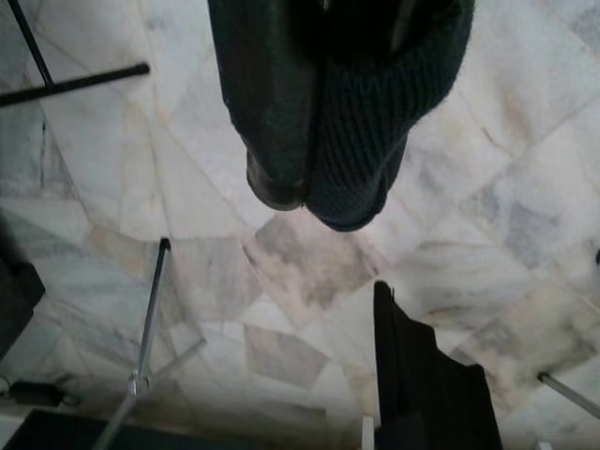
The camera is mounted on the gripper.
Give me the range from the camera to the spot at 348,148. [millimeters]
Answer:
~57 millimetres
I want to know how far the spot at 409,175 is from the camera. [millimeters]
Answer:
~782 millimetres
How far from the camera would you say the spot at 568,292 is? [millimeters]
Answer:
~861 millimetres
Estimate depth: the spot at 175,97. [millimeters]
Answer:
~762 millimetres
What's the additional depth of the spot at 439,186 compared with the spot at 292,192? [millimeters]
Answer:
~714 millimetres
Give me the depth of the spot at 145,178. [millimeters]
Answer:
~868 millimetres
